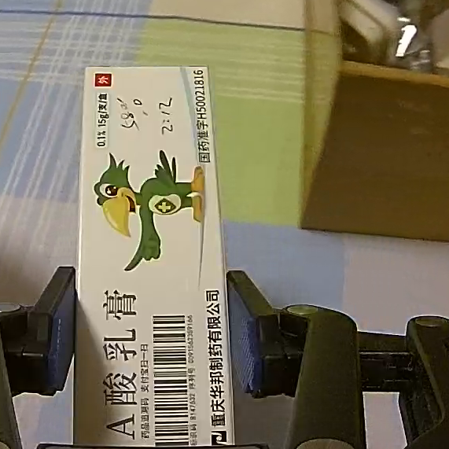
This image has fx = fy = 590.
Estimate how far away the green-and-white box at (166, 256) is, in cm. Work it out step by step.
Real size ≈ 3.3 cm
Endpoints: (79, 256), (223, 256)
Size in the image = 223 - 79 = 144 px
Distance from the camera = focal length × real size / size in the image = 590 × 3.3 / 144 = 13.5 cm
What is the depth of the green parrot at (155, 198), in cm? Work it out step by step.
Real size ≈ 2.5 cm
Endpoints: (106, 218), (203, 179)
Size in the image = √((203 - 106)² + (218 - 179)²) = 105 px
Distance from the camera = focal length × real size / size in the image = 590 × 2.5 / 105 = 14.0 cm
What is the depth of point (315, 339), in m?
0.085
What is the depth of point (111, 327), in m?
0.126
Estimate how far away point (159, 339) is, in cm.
12.5
